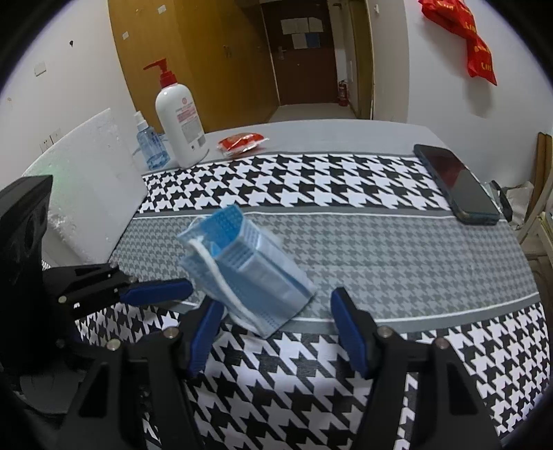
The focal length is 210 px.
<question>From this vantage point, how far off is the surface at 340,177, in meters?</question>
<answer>0.238 meters</answer>
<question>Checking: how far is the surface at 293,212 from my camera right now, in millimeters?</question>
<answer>209 millimeters</answer>
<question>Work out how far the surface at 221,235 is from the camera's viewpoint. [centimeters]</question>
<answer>8.8 centimeters</answer>
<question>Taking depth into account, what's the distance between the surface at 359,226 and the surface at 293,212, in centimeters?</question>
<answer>6.6 centimeters</answer>
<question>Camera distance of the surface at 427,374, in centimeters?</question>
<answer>5.0 centimeters</answer>
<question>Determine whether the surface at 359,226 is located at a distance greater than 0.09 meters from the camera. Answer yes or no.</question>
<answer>yes</answer>
